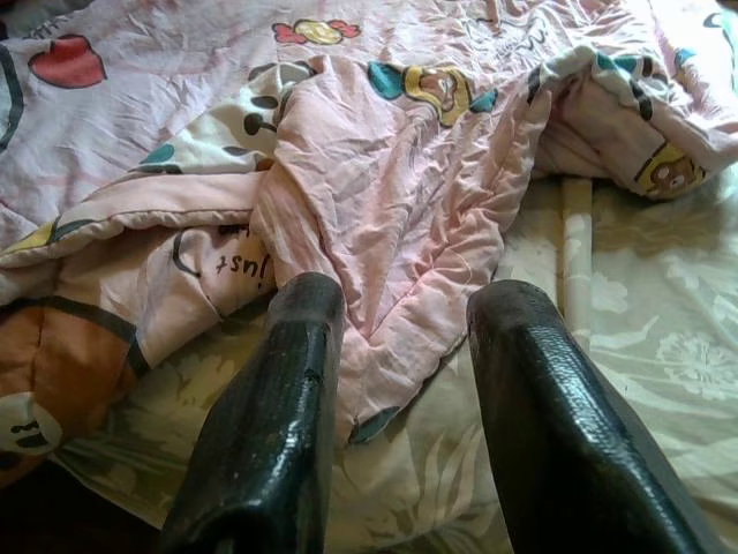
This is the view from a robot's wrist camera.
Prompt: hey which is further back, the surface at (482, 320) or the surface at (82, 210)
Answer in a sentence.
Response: I think the surface at (82, 210).

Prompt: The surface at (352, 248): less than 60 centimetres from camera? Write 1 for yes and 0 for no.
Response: 1

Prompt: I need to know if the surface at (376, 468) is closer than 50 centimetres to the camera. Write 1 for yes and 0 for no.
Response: 1

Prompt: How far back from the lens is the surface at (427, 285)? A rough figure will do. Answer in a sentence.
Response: It's 34 centimetres away.

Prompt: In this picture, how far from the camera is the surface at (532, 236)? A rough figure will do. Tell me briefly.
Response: 42 centimetres or so.

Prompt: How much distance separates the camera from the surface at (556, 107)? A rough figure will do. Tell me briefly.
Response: Somewhere near 42 centimetres.

